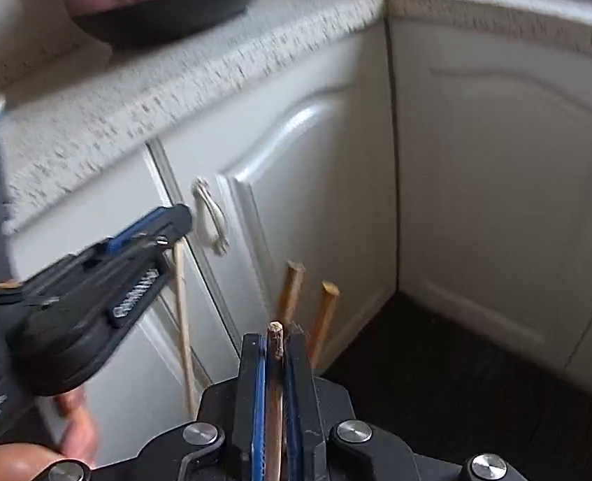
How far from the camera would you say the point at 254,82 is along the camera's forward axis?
0.469 metres

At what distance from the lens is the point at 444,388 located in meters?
0.880

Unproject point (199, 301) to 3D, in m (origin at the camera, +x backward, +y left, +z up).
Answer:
(-0.538, 0.122, -0.078)

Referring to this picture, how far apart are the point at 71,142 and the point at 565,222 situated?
70.1 centimetres

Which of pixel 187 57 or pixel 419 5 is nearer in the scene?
pixel 187 57

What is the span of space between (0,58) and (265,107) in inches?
20.24

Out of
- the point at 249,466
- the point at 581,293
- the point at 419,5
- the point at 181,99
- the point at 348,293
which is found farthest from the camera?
the point at 348,293

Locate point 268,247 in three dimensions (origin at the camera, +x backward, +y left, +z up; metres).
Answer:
(-0.606, 0.039, -0.009)

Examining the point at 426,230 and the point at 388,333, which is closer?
the point at 426,230

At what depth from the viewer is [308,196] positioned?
0.636 metres

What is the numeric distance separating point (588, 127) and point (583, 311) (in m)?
0.364

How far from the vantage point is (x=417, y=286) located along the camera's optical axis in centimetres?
99.4

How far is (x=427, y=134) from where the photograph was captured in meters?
0.718

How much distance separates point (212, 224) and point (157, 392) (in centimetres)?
24.4

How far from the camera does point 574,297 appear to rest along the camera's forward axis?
677mm

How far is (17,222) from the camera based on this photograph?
0.304 metres

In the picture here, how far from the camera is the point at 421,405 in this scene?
0.862 m
